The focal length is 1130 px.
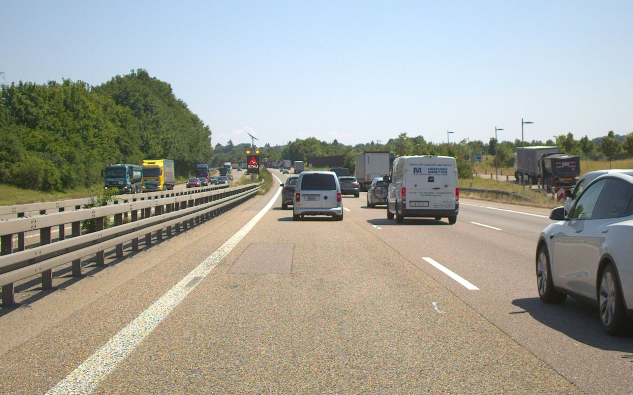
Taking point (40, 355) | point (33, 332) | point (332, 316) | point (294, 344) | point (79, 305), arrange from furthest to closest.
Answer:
point (79, 305)
point (332, 316)
point (33, 332)
point (294, 344)
point (40, 355)

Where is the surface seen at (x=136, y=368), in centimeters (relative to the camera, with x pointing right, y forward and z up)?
(-141, 901, -139)

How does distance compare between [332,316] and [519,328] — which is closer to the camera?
[519,328]

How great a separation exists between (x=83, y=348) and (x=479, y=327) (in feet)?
13.5

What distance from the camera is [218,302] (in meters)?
13.8

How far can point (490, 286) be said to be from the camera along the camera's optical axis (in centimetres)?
1620

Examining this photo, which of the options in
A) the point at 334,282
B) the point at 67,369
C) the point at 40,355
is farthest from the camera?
the point at 334,282

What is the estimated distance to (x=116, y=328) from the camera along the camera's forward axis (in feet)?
37.7

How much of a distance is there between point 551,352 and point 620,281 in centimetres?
126

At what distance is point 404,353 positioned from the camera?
32.8 ft

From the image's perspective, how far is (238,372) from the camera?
350 inches

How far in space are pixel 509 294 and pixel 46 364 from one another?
7.51 meters

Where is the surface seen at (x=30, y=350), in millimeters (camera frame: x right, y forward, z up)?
(-2508, 9978, -1380)

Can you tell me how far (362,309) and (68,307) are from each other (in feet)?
11.3

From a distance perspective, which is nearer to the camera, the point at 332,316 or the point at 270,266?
the point at 332,316

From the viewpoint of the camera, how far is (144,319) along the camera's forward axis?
1217cm

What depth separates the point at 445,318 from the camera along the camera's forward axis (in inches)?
490

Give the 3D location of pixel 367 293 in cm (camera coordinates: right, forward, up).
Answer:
(71, 1504, -133)

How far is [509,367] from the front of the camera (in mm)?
9188

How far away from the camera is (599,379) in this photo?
28.5 ft

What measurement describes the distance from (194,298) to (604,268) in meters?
5.32

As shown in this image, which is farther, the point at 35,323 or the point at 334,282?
the point at 334,282

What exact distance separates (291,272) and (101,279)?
3.16 metres
